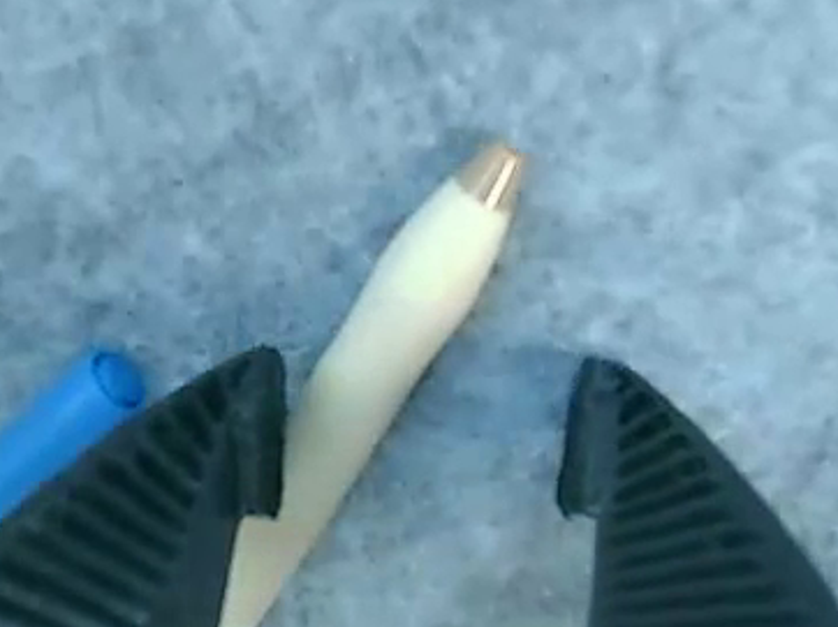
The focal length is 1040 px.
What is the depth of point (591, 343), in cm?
12.0
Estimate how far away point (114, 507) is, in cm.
9.5
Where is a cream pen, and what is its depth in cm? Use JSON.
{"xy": [394, 325], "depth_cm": 11.2}
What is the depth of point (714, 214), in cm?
11.4
